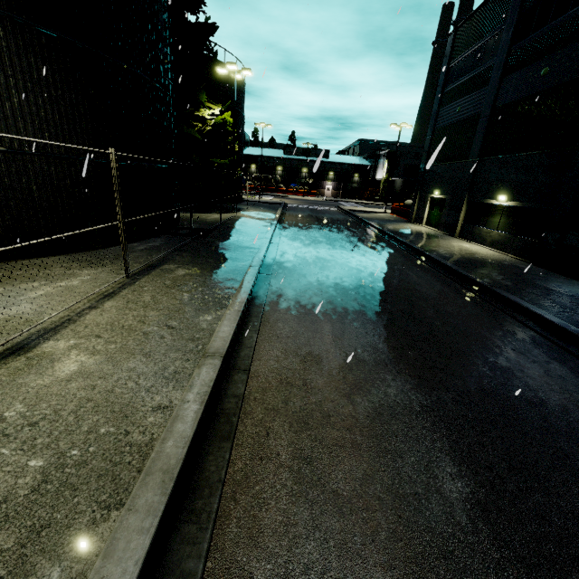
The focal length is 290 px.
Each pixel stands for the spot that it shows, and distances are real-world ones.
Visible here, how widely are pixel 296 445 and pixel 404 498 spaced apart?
1227mm

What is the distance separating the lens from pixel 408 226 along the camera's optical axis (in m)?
25.3

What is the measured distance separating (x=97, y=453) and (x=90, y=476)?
278 mm

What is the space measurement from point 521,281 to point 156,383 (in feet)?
42.6

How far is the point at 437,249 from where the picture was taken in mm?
17000

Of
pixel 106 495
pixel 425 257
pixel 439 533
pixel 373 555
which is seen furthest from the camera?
pixel 425 257

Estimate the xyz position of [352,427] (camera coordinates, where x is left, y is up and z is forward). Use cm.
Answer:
(-82, -179, 375)

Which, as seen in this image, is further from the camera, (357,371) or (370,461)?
(357,371)

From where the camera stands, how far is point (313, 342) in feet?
18.6

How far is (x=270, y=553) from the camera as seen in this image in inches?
95.2

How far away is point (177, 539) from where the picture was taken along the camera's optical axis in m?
2.39

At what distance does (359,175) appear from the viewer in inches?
2643

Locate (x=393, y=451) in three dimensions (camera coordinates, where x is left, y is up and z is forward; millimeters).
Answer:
(-1236, -1938, 3455)

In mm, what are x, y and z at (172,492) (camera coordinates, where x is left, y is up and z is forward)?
(1039, -1802, 2568)

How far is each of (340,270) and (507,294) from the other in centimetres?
508

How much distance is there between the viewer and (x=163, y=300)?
6.88 meters

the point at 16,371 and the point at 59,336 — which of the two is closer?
the point at 16,371

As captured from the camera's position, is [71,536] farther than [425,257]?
No

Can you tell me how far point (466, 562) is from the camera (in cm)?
247

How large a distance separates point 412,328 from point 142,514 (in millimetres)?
5903

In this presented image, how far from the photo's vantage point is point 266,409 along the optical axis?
3.93 meters

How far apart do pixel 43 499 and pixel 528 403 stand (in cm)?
635

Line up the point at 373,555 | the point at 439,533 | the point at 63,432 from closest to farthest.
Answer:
the point at 373,555, the point at 439,533, the point at 63,432
